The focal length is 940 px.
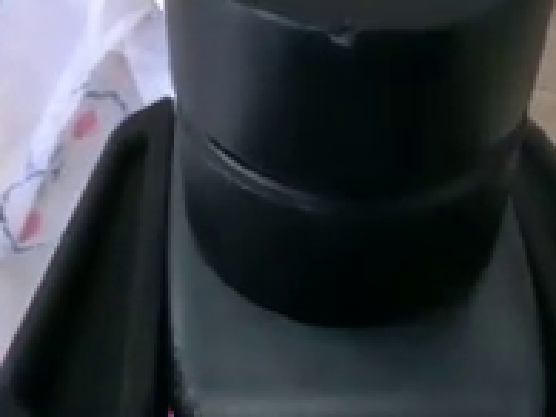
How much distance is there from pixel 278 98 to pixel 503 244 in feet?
0.116

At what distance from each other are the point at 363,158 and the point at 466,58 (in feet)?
0.035

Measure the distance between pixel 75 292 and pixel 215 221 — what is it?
1.7 centimetres

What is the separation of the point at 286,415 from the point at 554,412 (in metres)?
0.025

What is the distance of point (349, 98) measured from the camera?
0.066 m

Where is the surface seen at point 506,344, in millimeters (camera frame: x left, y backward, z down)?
(-20, -85, 12)

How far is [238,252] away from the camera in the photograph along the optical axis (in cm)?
8.2

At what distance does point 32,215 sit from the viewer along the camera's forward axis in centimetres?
34.5

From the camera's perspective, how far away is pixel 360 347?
0.084 meters

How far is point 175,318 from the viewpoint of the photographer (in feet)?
0.283

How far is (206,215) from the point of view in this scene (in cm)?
8.3

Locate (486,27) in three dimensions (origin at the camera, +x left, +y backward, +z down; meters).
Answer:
(-0.014, -0.065, -0.013)

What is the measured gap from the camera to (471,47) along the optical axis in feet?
0.213

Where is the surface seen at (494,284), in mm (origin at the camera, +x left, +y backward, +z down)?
(-20, -89, 7)

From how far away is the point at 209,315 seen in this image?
3.35 inches

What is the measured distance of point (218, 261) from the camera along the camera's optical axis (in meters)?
0.085
